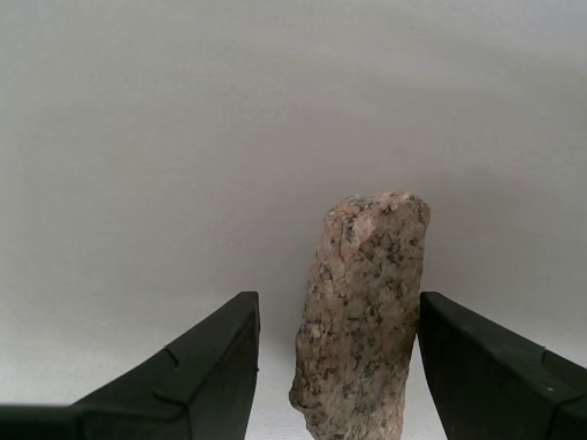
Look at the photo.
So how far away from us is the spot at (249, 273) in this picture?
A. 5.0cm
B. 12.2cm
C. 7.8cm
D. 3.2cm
B
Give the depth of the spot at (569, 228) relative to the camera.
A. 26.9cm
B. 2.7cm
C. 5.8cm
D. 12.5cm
D
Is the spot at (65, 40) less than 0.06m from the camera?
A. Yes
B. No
B
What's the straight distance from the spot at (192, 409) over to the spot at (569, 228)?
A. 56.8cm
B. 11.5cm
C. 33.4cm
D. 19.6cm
B
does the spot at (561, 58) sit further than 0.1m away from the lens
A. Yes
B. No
A
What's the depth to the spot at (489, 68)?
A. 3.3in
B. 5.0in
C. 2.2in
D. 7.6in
B
